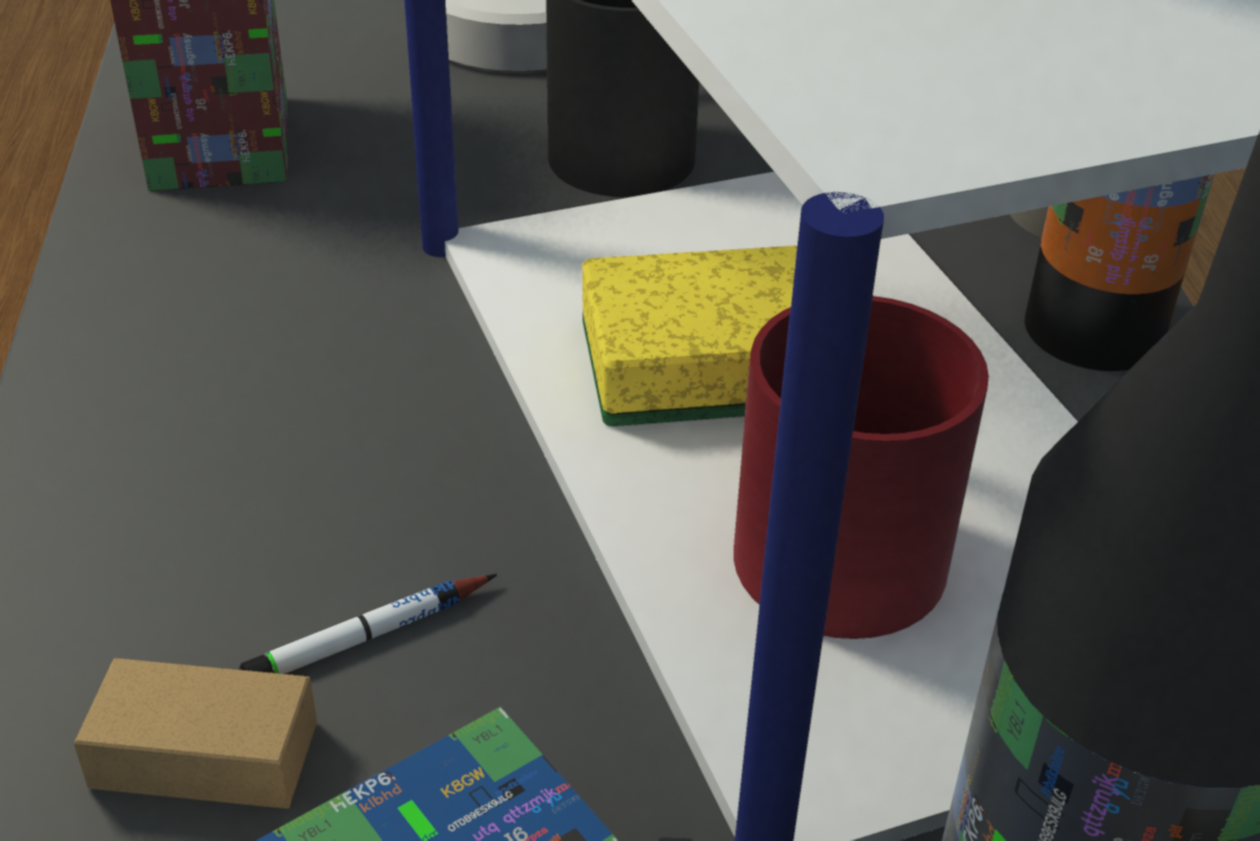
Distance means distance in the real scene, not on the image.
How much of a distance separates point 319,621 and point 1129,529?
1.071 feet

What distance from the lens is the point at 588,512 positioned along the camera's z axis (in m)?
0.589

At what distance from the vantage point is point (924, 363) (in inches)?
21.59

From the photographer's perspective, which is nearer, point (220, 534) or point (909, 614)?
point (909, 614)

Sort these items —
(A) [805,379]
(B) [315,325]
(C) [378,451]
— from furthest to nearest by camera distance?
(B) [315,325] > (C) [378,451] > (A) [805,379]

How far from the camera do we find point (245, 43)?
2.387 ft

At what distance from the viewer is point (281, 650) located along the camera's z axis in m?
0.534

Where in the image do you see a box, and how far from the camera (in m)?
[198, 733], 0.488 m

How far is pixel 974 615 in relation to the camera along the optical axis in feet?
1.815

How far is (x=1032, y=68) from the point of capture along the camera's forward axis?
14.87 inches

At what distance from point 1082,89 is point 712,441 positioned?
0.275 metres

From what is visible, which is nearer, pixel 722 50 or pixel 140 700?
pixel 722 50

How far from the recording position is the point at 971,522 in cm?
58.9

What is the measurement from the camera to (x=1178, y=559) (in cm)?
30.0

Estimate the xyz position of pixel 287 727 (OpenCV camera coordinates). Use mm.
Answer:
(-105, 94, 490)

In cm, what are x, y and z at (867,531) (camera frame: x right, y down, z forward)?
(7.6, 3.5, 51.1)

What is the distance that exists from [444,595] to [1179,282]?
0.331m

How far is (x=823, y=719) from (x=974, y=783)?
0.142m
